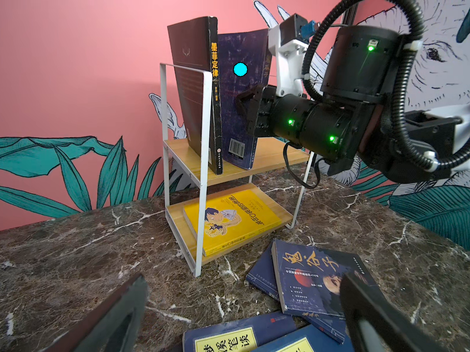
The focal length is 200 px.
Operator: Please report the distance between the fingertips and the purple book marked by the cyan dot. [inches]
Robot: It's 12.5 inches.
